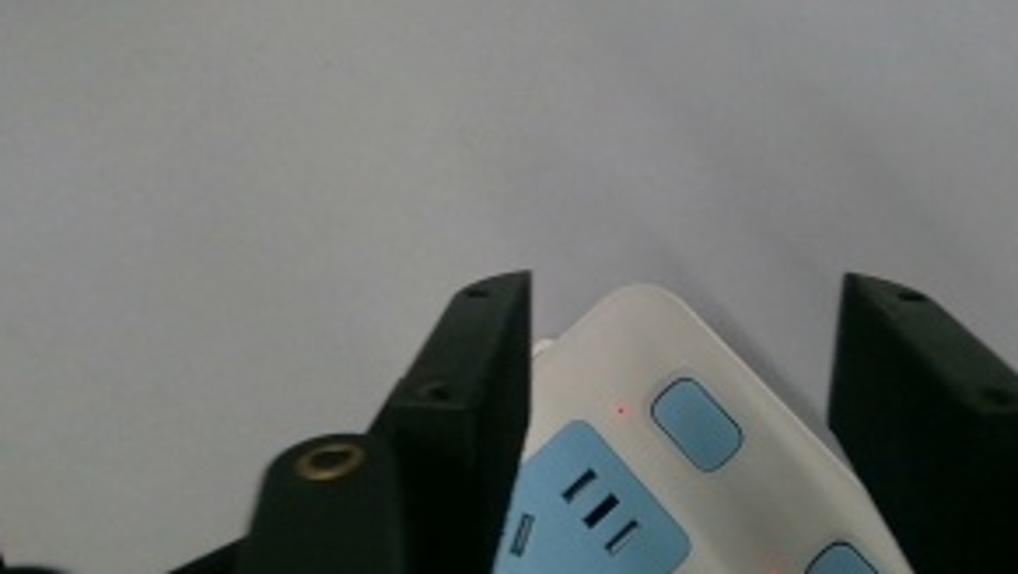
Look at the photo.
Prompt: Grasp planning: width of the blue switch button at (x=687, y=414)?
Response: 1 centimetre.

Prompt: So how long's the blue switch button at (x=687, y=414)?
A. 2 centimetres
B. 4 centimetres
C. 8 centimetres
D. 18 centimetres
Response: A.

Prompt: Along the viewing direction, how far away is the power strip at (x=704, y=572)?
A. 14 centimetres
B. 29 centimetres
Response: A.

